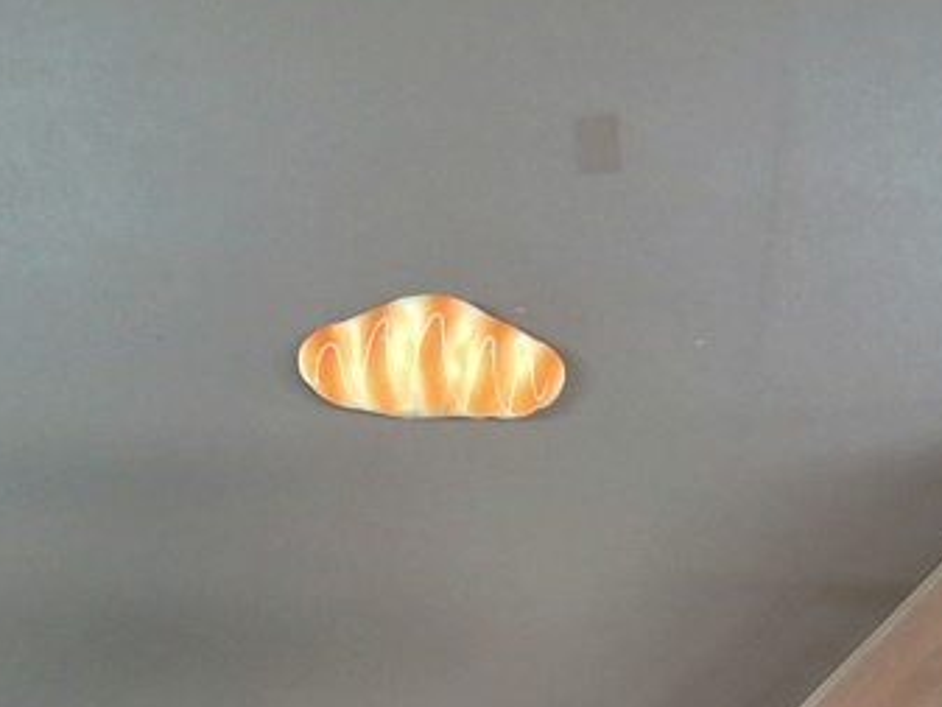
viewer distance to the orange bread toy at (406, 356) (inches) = 22.3
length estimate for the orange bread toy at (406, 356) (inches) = 5.3
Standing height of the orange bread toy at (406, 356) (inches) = 0.6
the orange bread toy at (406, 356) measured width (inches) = 2.4
